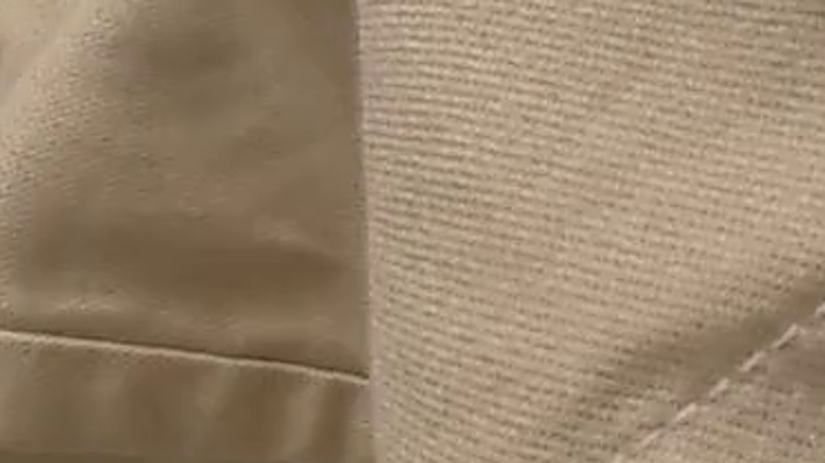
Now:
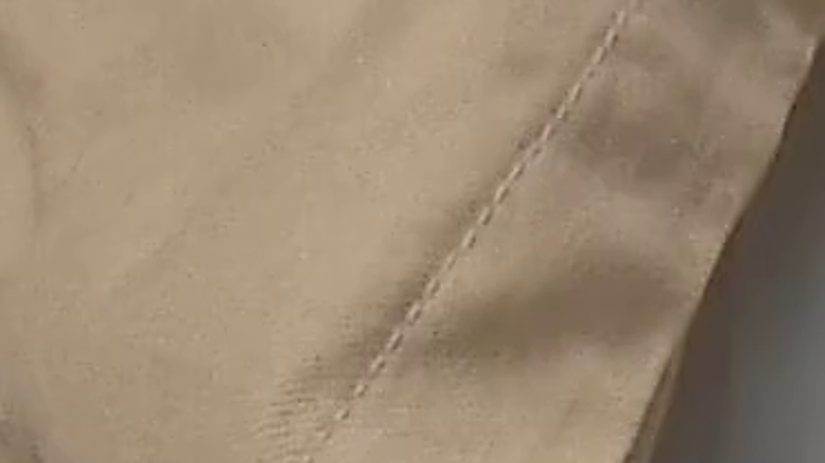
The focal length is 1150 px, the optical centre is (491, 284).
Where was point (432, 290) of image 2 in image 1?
moved
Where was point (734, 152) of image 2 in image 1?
moved
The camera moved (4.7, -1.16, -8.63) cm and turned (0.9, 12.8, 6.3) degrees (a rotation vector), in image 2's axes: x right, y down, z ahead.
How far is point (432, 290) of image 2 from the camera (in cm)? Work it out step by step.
In image 1: it moved, so can't triangulate
Depth: about 10.1 cm
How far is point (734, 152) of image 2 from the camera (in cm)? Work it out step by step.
In image 1: it moved, so can't triangulate
Depth: about 11.4 cm
